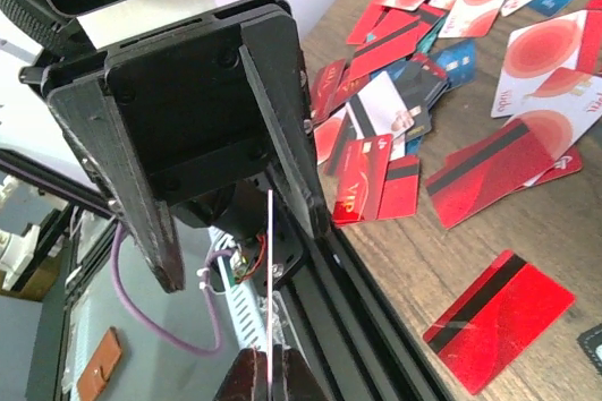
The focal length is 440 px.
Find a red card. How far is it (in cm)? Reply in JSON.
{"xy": [511, 301], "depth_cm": 28.0}
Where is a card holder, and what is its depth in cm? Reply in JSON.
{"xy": [107, 356], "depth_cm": 64.5}
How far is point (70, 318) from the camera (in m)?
0.870
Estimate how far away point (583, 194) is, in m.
0.276
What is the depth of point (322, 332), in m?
0.382
